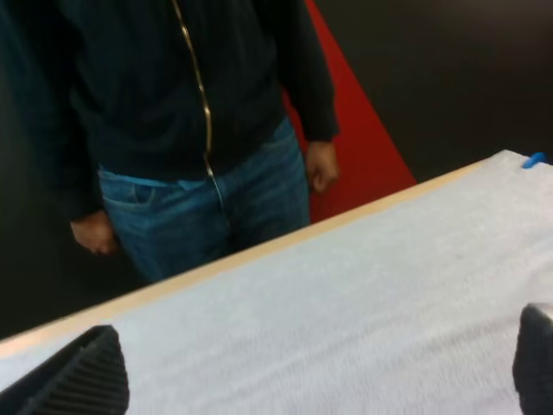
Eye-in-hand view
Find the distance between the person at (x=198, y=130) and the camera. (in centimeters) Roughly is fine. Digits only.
83
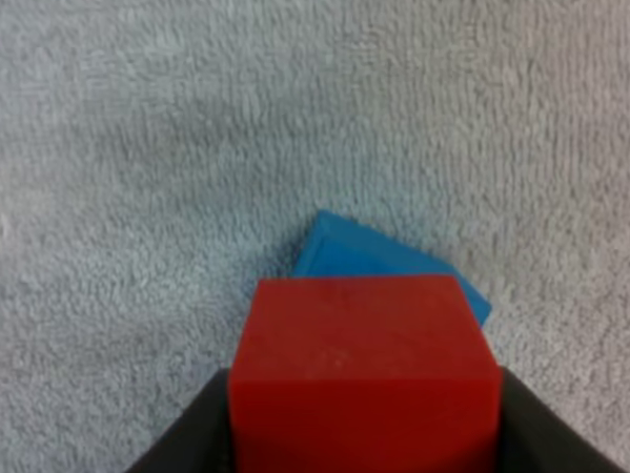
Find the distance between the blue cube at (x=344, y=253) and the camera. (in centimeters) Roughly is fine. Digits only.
14
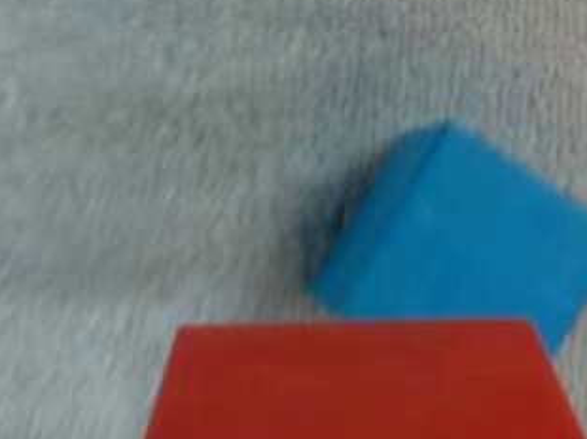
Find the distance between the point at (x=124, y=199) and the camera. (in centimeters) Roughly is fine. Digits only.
23
